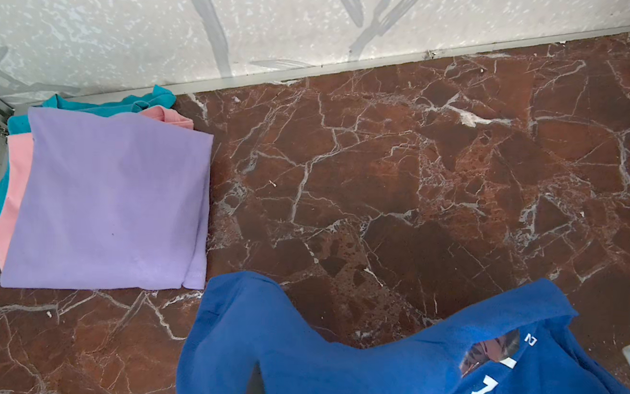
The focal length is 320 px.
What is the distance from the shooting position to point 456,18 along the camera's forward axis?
49.0 cm

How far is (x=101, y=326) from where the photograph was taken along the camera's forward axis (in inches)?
14.38

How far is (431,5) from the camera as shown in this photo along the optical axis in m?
0.464

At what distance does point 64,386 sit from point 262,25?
495 millimetres

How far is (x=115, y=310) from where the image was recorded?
37.2 cm

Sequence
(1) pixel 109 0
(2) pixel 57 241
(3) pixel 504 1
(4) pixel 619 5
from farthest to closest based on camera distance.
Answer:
(4) pixel 619 5 → (3) pixel 504 1 → (1) pixel 109 0 → (2) pixel 57 241

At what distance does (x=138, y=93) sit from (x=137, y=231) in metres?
0.259

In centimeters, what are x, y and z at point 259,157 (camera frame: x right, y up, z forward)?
(-8.1, 5.2, 44.6)

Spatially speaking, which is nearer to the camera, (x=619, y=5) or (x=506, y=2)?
(x=506, y=2)

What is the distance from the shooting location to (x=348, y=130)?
1.519 feet

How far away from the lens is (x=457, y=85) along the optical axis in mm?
490

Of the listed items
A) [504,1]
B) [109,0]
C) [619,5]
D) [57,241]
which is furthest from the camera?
[619,5]

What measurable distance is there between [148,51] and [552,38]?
591 millimetres

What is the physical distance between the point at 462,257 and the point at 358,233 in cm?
12.2

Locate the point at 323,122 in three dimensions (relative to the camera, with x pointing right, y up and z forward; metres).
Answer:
(0.010, 0.100, 0.467)

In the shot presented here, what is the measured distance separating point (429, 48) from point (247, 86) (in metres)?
0.291

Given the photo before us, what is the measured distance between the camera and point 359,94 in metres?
0.483

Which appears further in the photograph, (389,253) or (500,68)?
(500,68)

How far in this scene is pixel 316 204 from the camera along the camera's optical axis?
42.6 cm

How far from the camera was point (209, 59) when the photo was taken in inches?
18.94

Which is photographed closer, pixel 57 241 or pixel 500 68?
pixel 57 241

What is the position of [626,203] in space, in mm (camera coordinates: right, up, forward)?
(368, -7, 437)

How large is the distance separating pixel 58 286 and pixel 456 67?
0.591 m
